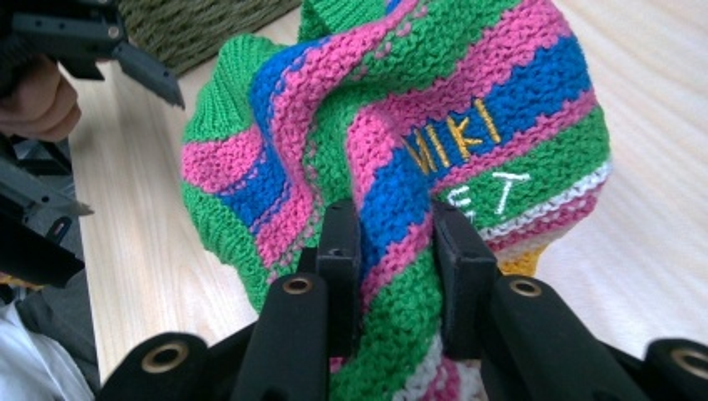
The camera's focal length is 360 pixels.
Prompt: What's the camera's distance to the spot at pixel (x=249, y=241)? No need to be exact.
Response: 106mm

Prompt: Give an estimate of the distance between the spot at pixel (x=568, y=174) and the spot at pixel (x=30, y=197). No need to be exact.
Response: 223mm

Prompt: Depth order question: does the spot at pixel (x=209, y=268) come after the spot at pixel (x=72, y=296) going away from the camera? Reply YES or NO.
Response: NO

